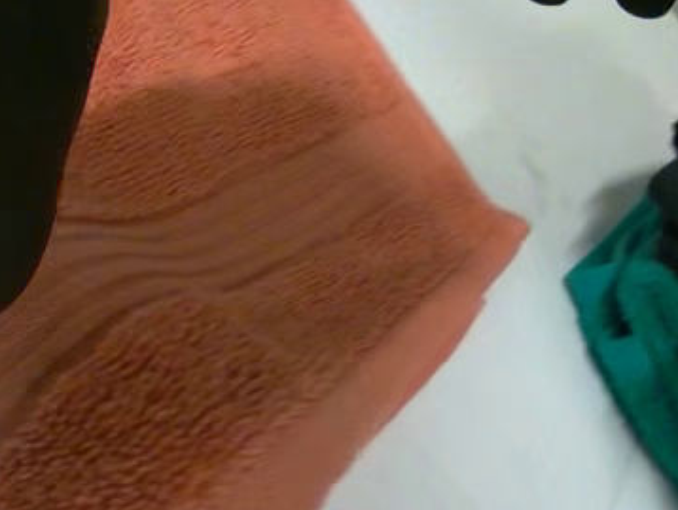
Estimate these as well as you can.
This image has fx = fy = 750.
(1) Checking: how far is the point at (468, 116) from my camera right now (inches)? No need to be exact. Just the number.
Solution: 12
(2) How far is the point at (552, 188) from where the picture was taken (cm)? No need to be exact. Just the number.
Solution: 33
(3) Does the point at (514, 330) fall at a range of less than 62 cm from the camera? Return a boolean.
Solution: true
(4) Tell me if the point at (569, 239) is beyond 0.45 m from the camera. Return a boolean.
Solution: false
